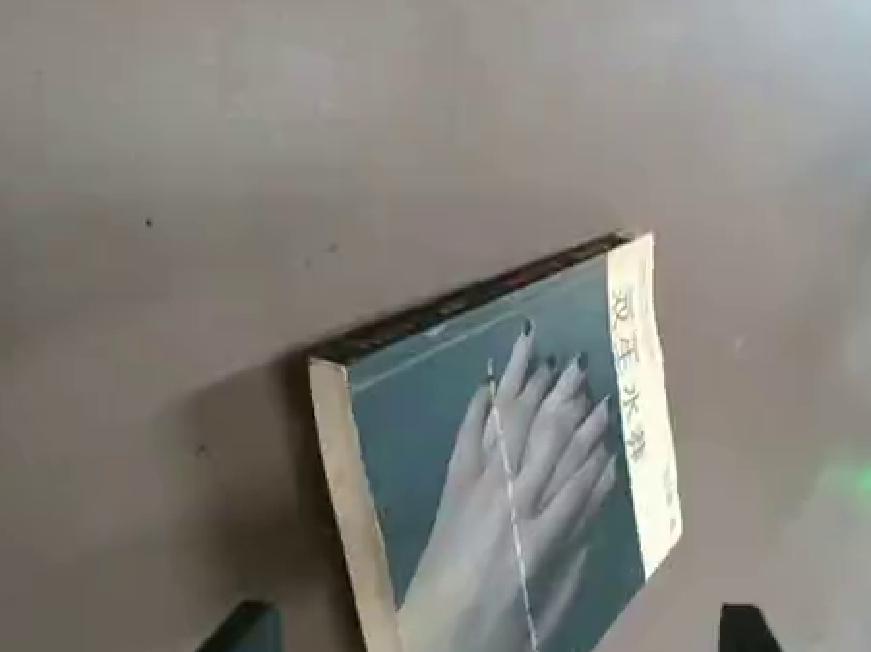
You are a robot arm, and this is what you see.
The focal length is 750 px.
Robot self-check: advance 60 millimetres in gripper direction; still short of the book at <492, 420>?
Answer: yep
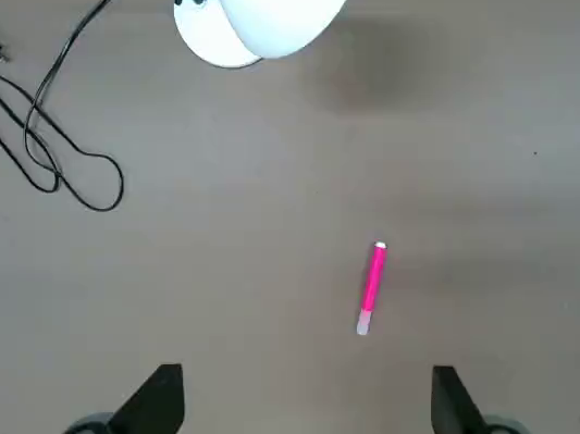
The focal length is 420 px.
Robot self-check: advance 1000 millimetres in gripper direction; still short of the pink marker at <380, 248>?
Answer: nope
